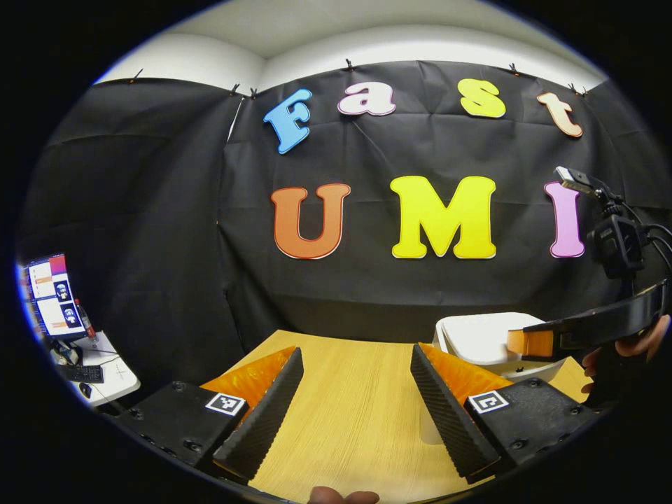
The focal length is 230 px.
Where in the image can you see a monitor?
(51, 294)

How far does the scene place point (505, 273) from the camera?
1.929ft

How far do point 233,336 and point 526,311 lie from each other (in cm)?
116.3

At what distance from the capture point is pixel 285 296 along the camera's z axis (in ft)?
2.63

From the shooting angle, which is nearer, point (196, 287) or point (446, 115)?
point (446, 115)

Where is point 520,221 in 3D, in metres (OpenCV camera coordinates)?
(0.612, -0.124, 0.557)

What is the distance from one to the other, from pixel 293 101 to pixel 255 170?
1.227ft

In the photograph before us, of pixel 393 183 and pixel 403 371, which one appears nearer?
pixel 403 371

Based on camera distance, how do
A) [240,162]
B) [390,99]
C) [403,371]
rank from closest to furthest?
[403,371] < [390,99] < [240,162]

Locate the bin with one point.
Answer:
(474,343)

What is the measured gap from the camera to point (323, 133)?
0.72 metres

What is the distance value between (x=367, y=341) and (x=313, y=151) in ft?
2.58

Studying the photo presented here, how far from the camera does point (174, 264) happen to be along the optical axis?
24.78 inches

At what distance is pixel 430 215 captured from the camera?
2.124ft

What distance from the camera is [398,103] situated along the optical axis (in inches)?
24.58

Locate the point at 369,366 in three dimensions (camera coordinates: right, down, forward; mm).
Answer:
(87, 364, 547)

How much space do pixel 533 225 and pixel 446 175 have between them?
1.207ft

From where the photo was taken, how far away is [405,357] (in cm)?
57.4

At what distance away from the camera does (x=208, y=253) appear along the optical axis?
0.76 meters

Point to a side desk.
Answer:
[114, 374]
